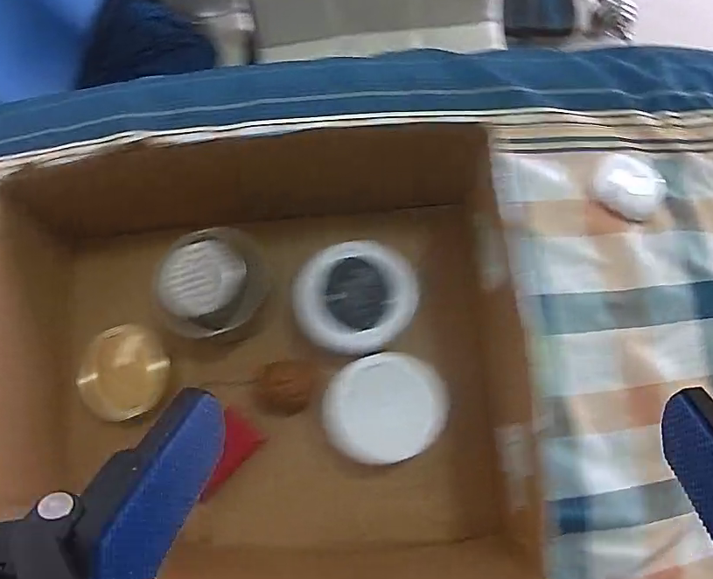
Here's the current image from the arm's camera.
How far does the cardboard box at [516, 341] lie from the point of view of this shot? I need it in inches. 10.2 inches
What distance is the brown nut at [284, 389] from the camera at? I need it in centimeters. 35.1 centimeters
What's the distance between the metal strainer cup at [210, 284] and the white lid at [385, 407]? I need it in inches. 5.2 inches
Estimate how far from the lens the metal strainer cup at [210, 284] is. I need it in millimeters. 328 millimeters
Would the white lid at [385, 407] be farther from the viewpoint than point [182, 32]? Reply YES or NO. NO
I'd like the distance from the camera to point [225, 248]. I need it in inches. 13.1 inches
